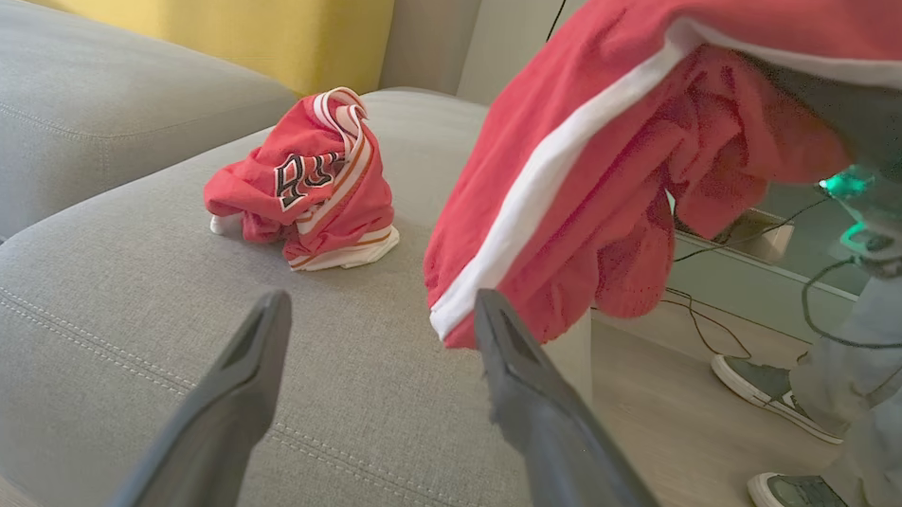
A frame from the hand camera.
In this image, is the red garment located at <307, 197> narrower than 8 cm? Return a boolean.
false
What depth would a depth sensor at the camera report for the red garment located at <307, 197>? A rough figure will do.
The depth is 34 cm.
